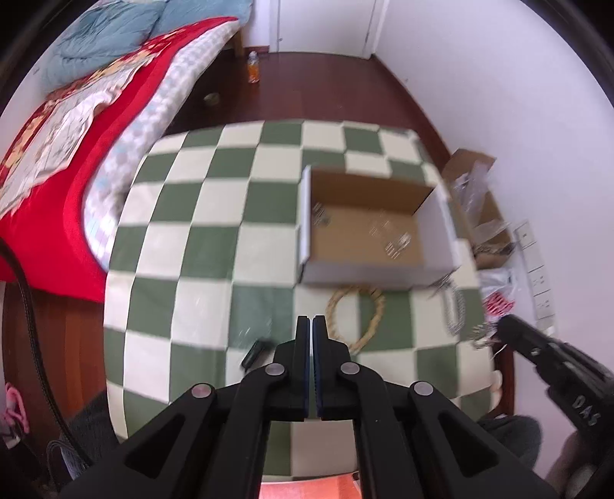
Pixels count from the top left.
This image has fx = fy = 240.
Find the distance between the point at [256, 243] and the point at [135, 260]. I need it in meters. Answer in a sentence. The real-world distance between the point at [256, 243] and the point at [135, 260] is approximately 0.179m.
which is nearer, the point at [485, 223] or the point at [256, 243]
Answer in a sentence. Between the point at [485, 223] and the point at [256, 243], the one that comes first in depth is the point at [256, 243].
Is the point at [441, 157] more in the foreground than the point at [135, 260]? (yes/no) no
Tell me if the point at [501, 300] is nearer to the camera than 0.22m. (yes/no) no
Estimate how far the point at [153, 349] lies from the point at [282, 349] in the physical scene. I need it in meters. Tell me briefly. Straight-line distance, the point at [282, 349] to the point at [153, 349]: 0.231m.
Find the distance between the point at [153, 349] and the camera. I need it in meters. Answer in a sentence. Relative to the camera, the point at [153, 349] sits at a depth of 0.224m.
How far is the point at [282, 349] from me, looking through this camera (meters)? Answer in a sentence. From where the picture was taken, the point at [282, 349] is about 0.092m away.
